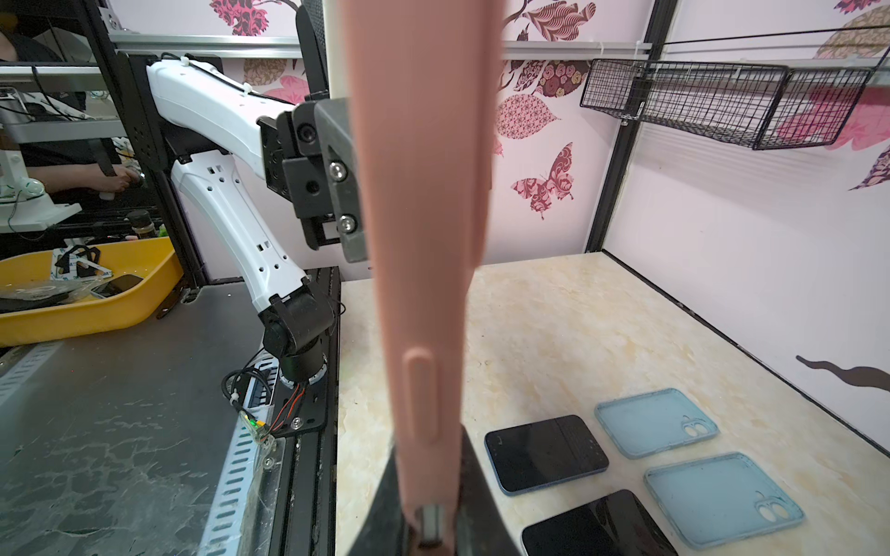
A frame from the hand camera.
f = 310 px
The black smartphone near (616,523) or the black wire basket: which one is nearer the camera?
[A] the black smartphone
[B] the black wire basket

[A] the black smartphone

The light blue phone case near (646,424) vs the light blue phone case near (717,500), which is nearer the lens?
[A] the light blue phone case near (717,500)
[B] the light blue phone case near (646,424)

[A] the light blue phone case near (717,500)

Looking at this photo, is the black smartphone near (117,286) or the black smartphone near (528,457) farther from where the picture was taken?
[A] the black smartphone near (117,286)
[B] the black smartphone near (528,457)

[A] the black smartphone near (117,286)

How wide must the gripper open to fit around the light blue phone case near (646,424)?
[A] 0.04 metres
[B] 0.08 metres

[B] 0.08 metres

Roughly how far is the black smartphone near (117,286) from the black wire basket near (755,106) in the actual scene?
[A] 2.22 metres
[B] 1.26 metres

[B] 1.26 metres

